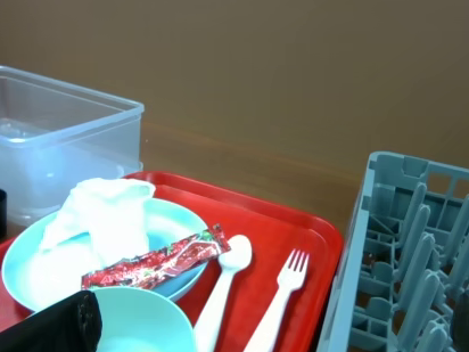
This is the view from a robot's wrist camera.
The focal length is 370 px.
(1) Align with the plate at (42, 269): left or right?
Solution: That's left.
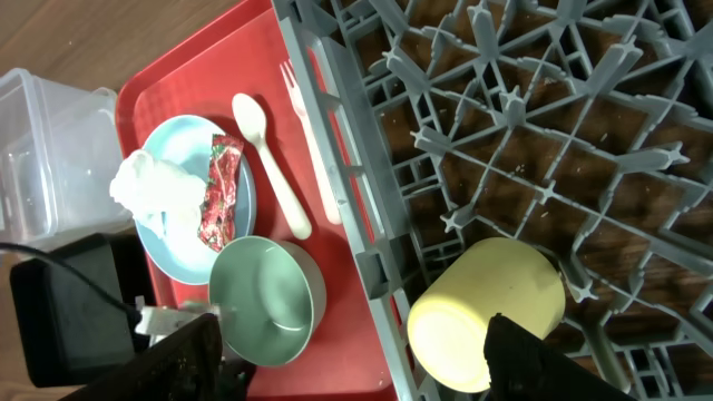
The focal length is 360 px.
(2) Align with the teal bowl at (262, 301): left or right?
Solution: That's left.
